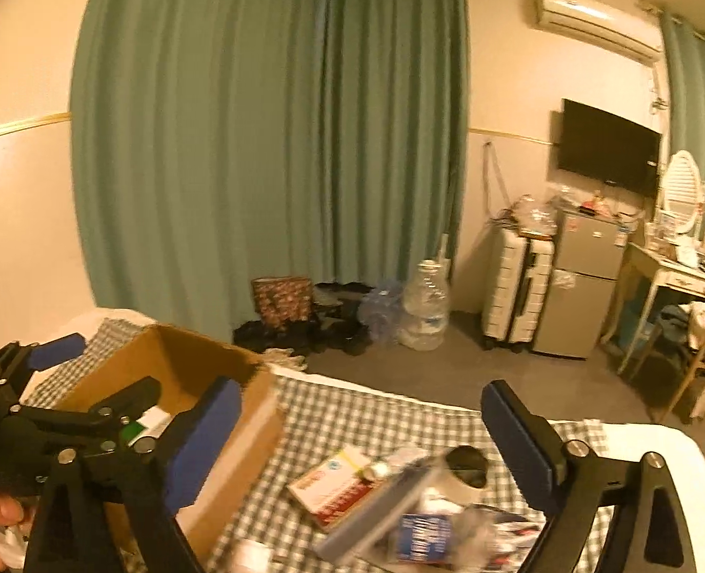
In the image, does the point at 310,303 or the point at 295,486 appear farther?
the point at 310,303

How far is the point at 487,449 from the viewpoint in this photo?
1.198 feet

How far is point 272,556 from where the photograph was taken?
240mm

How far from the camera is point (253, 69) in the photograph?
3.757 ft

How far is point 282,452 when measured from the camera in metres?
0.378

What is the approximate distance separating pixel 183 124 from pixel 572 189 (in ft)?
6.248

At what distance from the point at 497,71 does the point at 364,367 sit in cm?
176.2

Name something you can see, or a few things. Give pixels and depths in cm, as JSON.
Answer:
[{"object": "grey flat case", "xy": [378, 512], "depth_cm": 26.7}, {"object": "blue packet", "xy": [424, 537], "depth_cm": 22.5}, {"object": "white cup", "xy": [460, 476], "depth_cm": 28.8}, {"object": "red-and-white box", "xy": [332, 486], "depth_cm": 30.7}]

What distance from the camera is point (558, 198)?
1415 millimetres

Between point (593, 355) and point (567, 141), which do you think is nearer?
point (567, 141)

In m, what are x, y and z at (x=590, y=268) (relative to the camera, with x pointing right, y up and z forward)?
(1.146, 0.095, 1.213)

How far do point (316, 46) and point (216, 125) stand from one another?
997 millimetres

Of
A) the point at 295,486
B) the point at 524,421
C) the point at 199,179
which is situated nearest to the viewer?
the point at 524,421

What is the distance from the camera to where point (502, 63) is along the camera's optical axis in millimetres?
1312

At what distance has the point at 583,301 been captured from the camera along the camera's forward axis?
50.23 inches

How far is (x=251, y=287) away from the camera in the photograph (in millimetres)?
1595

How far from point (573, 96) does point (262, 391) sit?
1.990 metres

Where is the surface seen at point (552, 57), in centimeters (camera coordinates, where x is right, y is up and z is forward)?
(111.6, 130.6, 116.4)
